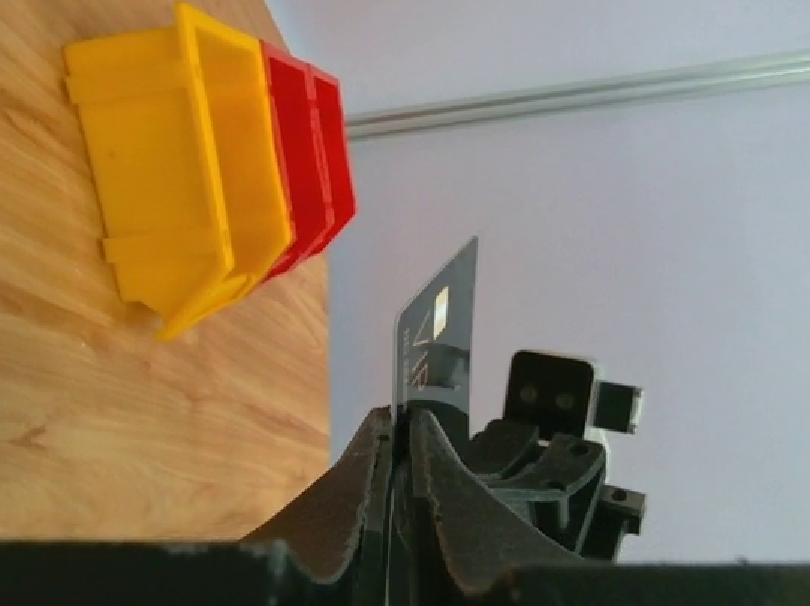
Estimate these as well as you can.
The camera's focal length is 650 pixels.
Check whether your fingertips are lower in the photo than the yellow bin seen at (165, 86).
Yes.

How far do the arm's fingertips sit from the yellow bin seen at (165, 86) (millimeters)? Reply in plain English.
The fingertips are 277 mm from the yellow bin seen at (165, 86).

